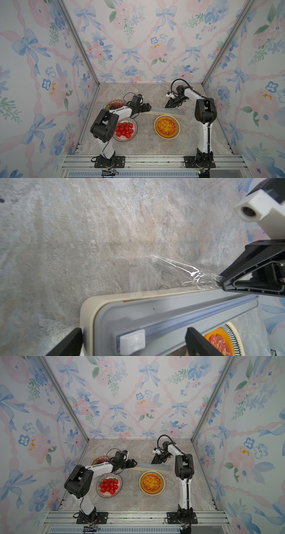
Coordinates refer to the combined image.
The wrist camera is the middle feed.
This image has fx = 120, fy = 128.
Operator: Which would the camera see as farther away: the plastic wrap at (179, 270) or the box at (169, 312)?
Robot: the plastic wrap
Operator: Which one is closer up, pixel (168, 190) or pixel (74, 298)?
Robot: pixel (74, 298)
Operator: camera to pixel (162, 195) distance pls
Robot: 0.224 m
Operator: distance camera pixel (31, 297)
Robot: 0.101 m
